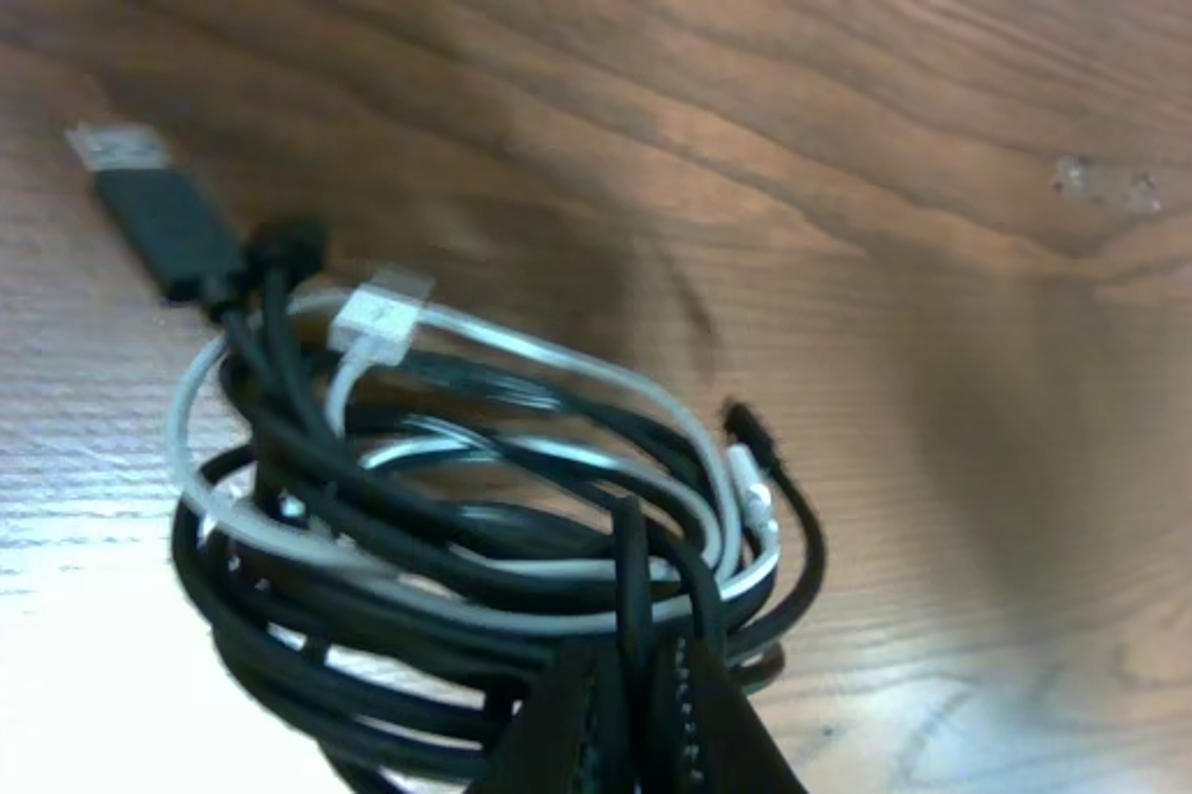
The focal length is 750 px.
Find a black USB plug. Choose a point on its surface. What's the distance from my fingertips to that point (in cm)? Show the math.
Where the fingertips would meet: at (632, 683), depth ≈ 9.5 cm
Black USB plug: at (163, 211), depth ≈ 13.8 cm
Ahead = object depth − fingertip depth = 13.8 − 9.5 = 4.3 cm
Right of the fingertips ≈ -8.7 cm
Down from the fingertips ≈ -7.2 cm
Total distance = √(ahead² + right² + down²) = √(4.3² + (-8.7)² + (-7.2)²) = 12.1 cm
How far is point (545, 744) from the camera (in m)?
0.07
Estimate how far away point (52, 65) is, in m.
0.14
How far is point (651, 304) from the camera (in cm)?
21.3
